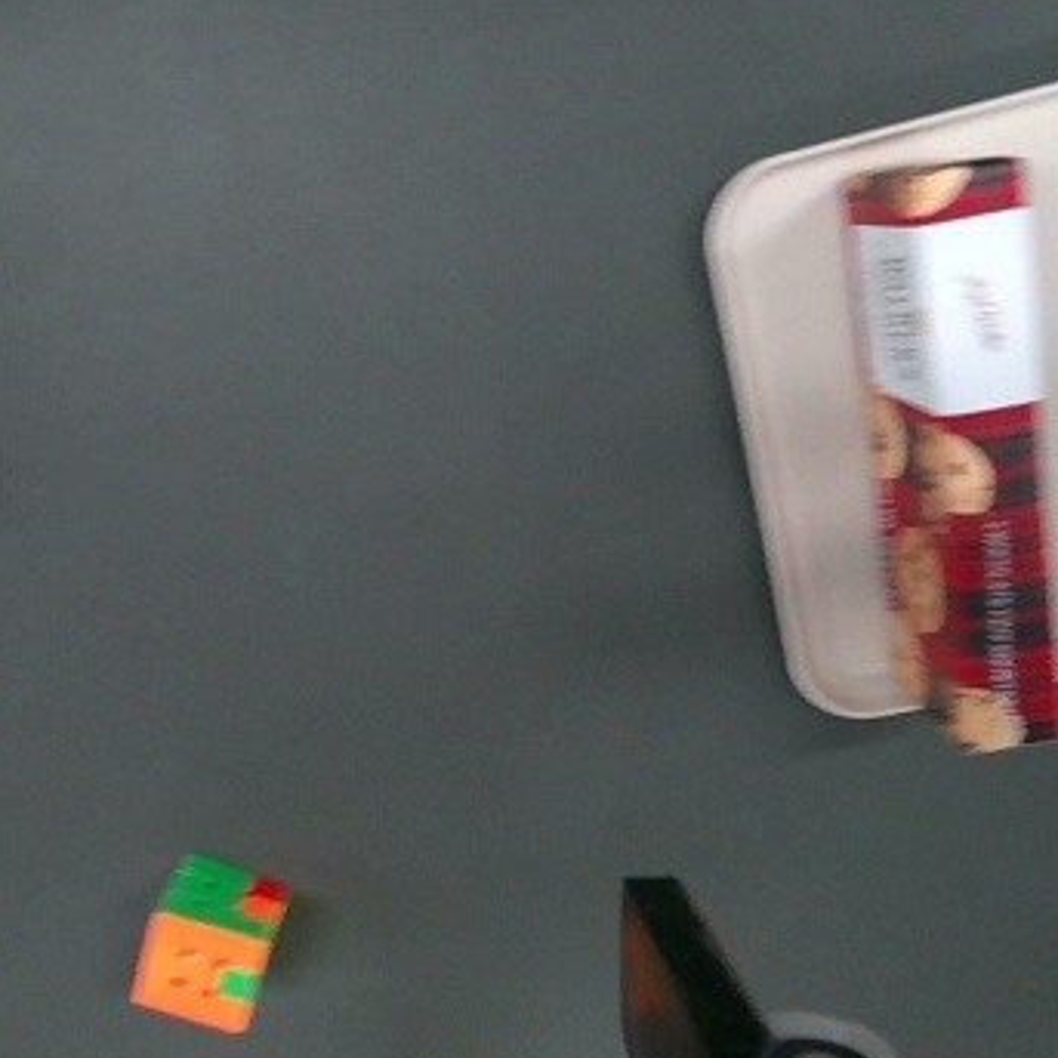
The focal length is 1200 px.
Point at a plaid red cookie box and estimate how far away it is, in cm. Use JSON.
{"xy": [942, 235], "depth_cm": 42.7}
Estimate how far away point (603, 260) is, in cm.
53.4
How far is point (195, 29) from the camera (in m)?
0.529
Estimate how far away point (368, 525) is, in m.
0.576
